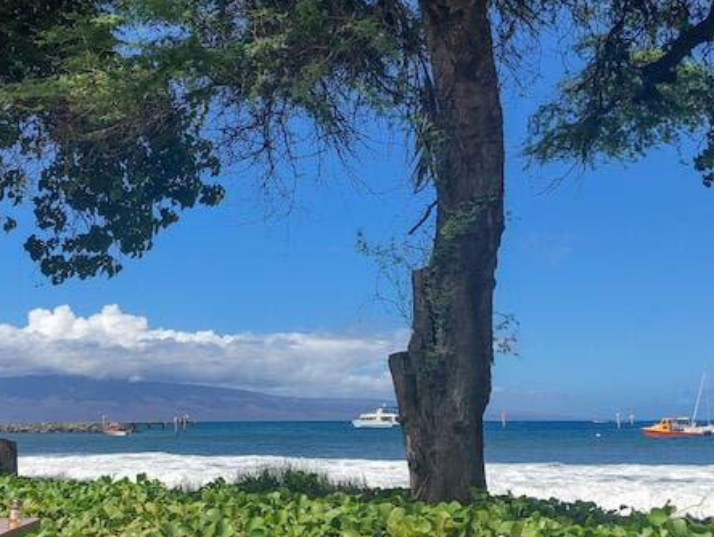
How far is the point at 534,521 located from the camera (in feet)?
17.8

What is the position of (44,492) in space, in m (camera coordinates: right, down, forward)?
(-2.23, 1.60, 7.02)

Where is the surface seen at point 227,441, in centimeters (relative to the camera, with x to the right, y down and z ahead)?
(-985, 1315, 7575)

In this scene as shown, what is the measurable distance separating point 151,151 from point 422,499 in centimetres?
836

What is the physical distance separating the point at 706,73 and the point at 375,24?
4.69 m

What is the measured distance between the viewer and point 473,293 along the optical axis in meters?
8.53

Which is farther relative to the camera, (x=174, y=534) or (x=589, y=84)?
(x=589, y=84)

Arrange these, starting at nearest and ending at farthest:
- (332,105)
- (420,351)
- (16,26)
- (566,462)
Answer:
1. (420,351)
2. (332,105)
3. (16,26)
4. (566,462)

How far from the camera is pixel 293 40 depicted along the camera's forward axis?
1039cm

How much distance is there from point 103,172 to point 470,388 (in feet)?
27.8

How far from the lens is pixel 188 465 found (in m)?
33.5

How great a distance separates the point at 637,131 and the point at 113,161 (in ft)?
24.1

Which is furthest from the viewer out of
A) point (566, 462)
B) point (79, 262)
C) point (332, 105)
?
point (566, 462)

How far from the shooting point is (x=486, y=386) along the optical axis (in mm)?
8429

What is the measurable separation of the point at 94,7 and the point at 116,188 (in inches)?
110

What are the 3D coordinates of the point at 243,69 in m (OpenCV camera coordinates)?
(-1.22, -2.13, 10.81)

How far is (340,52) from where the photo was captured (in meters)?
10.3

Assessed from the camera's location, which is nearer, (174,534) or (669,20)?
(174,534)

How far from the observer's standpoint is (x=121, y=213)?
15.8 meters

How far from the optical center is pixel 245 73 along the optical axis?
10.9 m

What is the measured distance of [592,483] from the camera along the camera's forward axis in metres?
29.9

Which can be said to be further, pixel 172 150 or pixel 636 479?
pixel 636 479

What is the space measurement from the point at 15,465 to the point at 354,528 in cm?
784
